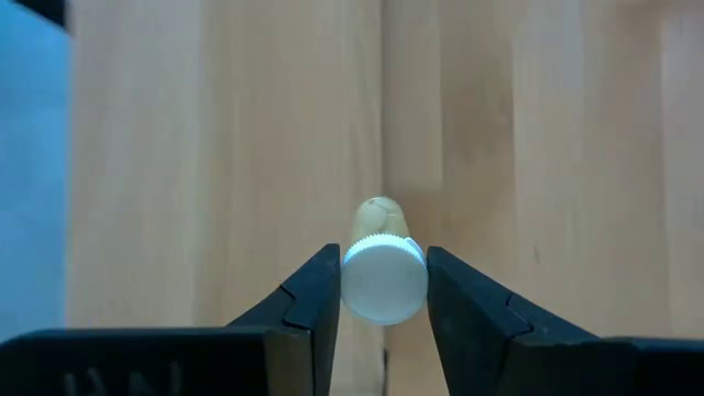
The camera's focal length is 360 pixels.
Question: Which has more distance from the camera: point <410, 119> or point <191, 182>?
Answer: It's point <410, 119>.

Question: Which has more distance from the camera: point <387, 349> or point <218, 190>?
Answer: It's point <387, 349>.

Question: Camera distance of point <505, 87> in m?
Answer: Somewhere near 0.258 m.

Question: How far do you reckon point <218, 190> is from point <191, 182> in m?
Answer: About 0.019 m.

Question: Give me the range from the camera to point <494, 232>. (in m)
Answer: 0.252 m, roughly.

Question: Estimate depth: point <558, 151>. (in m)
Answer: Close to 0.251 m.

Question: Judging from the image, how far is point <494, 232> from point <558, 151> in m?
Answer: Somewhere around 0.073 m.

